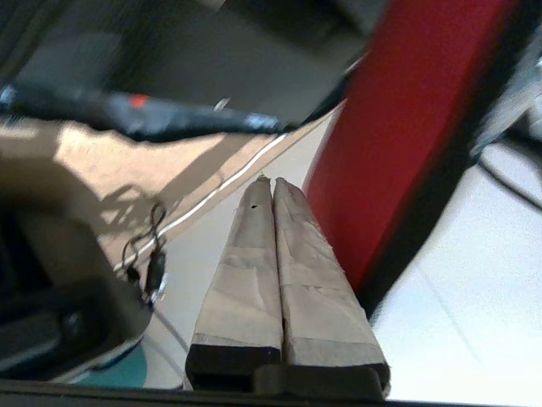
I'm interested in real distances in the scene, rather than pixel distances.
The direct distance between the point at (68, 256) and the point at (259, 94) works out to 0.336 metres.
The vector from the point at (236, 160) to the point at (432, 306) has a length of 0.497 metres.
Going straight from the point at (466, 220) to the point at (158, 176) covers 0.590 metres.
